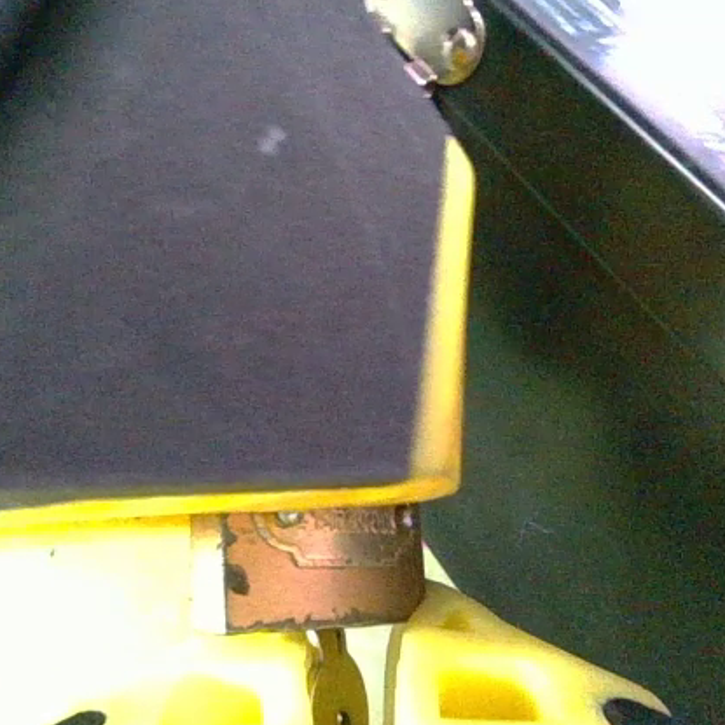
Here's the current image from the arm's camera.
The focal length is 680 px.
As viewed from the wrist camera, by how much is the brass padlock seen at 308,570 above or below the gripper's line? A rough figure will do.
Up by 23mm
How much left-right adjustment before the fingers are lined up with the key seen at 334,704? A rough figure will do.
Left by 2mm
